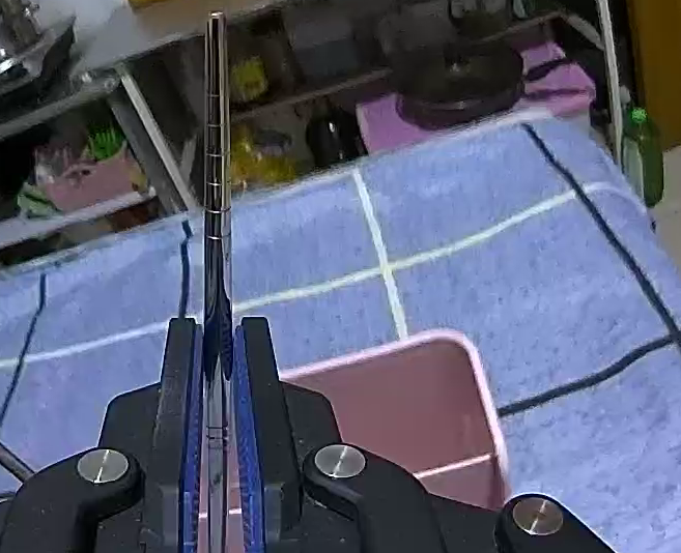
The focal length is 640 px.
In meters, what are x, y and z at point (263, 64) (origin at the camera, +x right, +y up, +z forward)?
(-0.180, 0.517, 1.497)

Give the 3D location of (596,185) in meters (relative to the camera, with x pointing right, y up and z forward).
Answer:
(0.200, 0.062, 0.463)

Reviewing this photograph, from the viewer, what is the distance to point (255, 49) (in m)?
1.471

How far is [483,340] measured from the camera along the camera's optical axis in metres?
0.403

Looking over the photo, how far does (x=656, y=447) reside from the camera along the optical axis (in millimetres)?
303

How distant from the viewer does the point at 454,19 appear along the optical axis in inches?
56.93

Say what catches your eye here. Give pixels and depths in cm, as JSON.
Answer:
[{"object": "pink plastic bin", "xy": [413, 418], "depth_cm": 25.6}, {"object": "blue checked towel", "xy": [578, 315], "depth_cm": 38.8}]

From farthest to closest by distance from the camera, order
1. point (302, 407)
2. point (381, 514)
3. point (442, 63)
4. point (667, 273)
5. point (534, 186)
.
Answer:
point (442, 63) > point (534, 186) > point (667, 273) > point (302, 407) > point (381, 514)

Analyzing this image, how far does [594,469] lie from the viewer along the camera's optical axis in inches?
12.23

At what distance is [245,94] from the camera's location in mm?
1513

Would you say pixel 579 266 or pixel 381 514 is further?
pixel 579 266

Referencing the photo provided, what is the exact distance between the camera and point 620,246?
1.347 feet

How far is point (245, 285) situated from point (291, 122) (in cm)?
120.1

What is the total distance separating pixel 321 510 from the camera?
79 millimetres

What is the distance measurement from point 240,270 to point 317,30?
1092mm

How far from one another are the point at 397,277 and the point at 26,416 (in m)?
0.311

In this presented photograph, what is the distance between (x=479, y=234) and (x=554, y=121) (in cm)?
15.3

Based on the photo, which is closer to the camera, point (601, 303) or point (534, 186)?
point (601, 303)
